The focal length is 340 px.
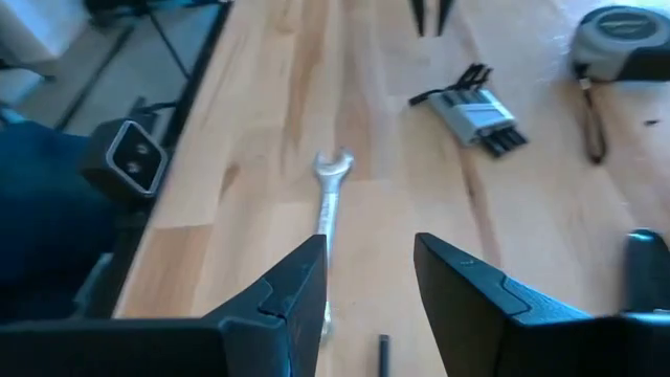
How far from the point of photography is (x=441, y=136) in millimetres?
255

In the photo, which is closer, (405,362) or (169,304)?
(405,362)

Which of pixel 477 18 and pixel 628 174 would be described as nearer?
pixel 628 174

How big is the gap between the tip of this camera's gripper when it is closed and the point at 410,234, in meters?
0.108

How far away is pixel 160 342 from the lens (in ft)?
0.116

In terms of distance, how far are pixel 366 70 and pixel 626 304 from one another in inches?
10.06

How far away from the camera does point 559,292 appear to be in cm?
17.7

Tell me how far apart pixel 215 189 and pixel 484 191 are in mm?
194

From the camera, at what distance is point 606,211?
19.9cm

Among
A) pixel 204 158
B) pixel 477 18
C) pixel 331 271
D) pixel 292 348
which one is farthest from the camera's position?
pixel 477 18

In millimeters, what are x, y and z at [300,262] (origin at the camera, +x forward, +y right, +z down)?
(83, -10, 18)

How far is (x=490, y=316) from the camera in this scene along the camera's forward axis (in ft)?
0.204

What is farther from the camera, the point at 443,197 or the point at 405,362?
the point at 443,197

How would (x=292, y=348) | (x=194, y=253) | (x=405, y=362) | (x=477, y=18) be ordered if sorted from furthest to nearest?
(x=477, y=18) > (x=194, y=253) > (x=405, y=362) > (x=292, y=348)

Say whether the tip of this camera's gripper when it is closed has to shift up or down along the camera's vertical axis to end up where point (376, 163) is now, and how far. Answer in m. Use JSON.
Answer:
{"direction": "up", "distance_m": 0.037}

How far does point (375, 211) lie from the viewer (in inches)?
8.87

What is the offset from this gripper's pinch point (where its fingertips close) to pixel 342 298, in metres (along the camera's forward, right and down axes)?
(0.085, -0.010, 0.044)

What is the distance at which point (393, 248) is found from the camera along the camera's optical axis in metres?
0.207

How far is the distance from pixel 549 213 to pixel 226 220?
0.691ft

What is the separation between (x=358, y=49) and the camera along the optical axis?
1.120ft

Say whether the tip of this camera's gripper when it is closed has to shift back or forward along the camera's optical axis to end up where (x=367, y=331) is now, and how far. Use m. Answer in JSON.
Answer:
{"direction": "forward", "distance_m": 0.072}

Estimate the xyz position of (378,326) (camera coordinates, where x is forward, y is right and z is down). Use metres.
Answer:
(0.182, 0.020, 0.074)

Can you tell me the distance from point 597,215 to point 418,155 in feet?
0.375

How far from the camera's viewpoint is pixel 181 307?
0.207m

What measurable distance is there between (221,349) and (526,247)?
0.654 feet

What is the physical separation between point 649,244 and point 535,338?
185 millimetres

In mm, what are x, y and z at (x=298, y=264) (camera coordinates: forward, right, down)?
(82, -10, 18)
